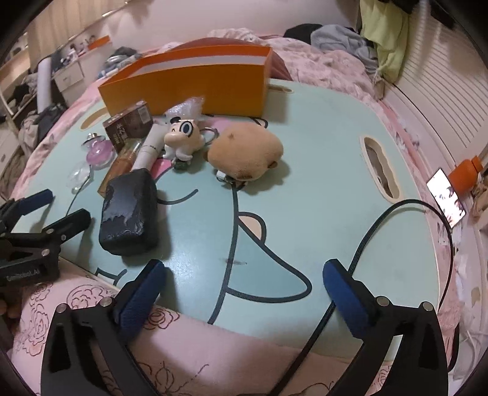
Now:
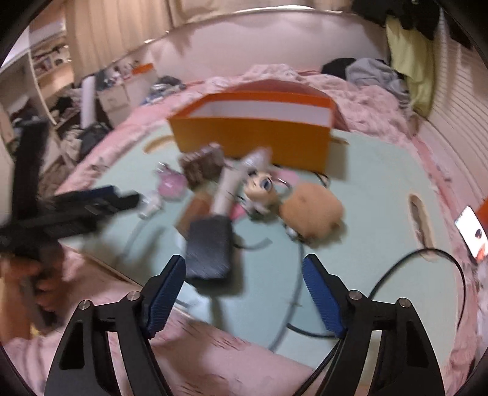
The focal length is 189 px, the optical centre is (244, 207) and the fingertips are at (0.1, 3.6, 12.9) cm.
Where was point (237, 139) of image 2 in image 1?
[168, 95]
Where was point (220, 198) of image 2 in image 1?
[141, 153]
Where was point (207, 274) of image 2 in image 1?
[122, 235]
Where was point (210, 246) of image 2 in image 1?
[125, 204]
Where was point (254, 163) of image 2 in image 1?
[179, 111]
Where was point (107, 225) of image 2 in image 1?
[41, 206]
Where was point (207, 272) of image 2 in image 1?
[121, 232]
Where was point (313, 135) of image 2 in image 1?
[247, 76]
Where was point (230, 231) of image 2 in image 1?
[150, 186]
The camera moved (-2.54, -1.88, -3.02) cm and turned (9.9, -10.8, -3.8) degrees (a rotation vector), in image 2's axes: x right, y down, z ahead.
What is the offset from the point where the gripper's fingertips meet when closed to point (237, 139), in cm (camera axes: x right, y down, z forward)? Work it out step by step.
Match in image 1: (168, 95)
Lens distortion: too large to triangulate
Depth ≈ 23.0 cm
Right of the camera ≈ -0.8 cm
Down from the camera ≈ -8.6 cm
Offset = (right, down, depth) - fingertips = (-0.8, -8.6, 23.0) - (0.1, 3.6, 12.9) = (-0.9, -12.2, 10.1) cm
Would closing now pinch that exact spot? no
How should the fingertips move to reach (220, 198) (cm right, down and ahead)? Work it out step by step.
Match in image 1: (141, 153)
Lens distortion: too large to triangulate
Depth ≈ 18.4 cm
Right of the camera = (x - centre x) · depth / focal length = (220 - 244) · 18.4 / 189 = -2.3 cm
Down from the camera = (y - centre y) · depth / focal length = (198 - 207) · 18.4 / 189 = -0.9 cm
Offset = (right, down, depth) - fingertips = (-2.3, -0.9, 18.4) - (0.1, 3.6, 12.9) = (-2.4, -4.5, 5.5) cm
Would closing now pinch that exact spot? no
